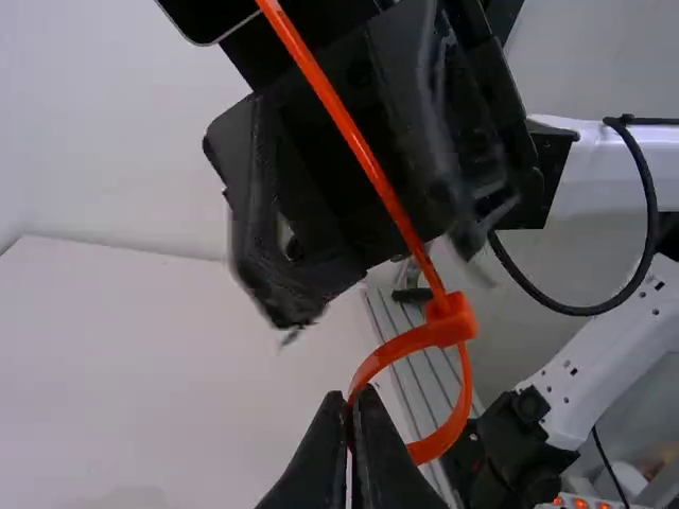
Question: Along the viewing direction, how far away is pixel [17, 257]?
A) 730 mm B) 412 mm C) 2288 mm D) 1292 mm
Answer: A

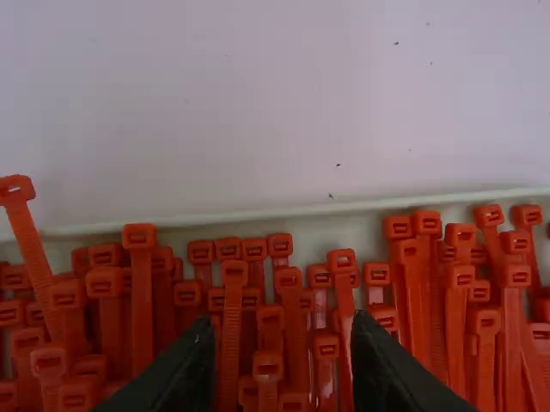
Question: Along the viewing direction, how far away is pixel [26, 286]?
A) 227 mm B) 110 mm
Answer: B

